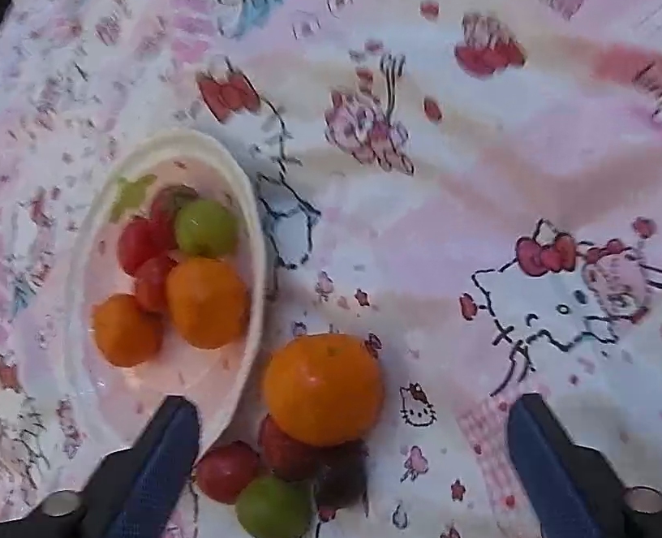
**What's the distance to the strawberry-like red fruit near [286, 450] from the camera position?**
about 19.0 centimetres

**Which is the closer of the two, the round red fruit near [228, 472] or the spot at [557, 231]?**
the spot at [557, 231]

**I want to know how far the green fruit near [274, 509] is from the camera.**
about 18.7 centimetres

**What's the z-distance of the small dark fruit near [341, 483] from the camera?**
about 17.8 centimetres

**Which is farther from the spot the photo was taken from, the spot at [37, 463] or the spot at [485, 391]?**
the spot at [37, 463]

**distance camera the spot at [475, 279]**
about 16.8 centimetres

